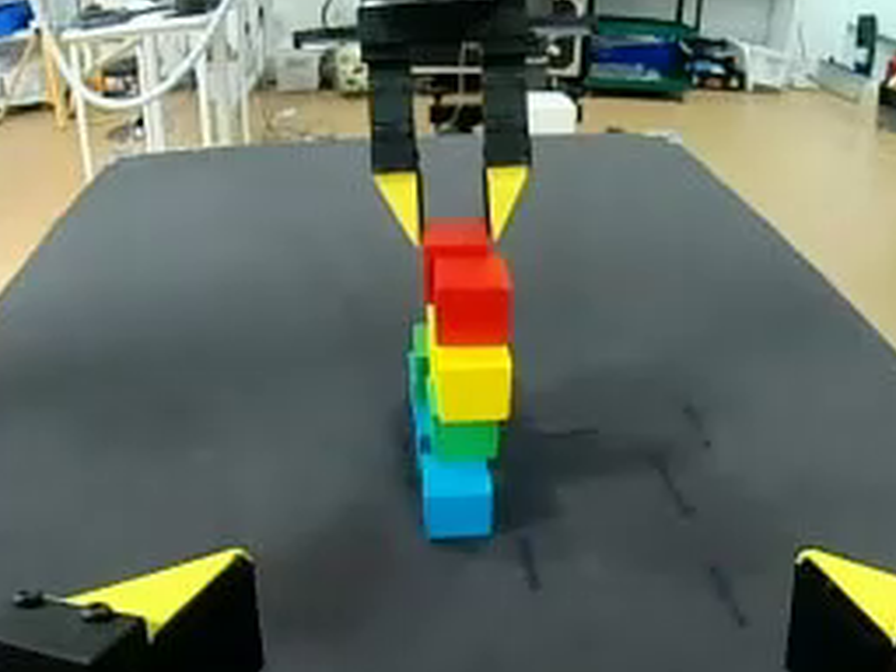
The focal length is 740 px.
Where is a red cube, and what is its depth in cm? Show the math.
Position in the image: (470, 295)
Opposite edges: (470, 257), (470, 344)
Apparent size = 344 - 257 = 87 px
Actual size ≈ 3.7 cm
Distance from the camera = focal length × actual size / apparent size = 740 × 3.7 / 87 = 31.5 cm
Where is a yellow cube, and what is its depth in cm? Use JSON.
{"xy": [470, 379], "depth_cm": 30.8}
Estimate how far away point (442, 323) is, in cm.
30.7
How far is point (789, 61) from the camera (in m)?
4.430
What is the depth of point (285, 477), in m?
0.358
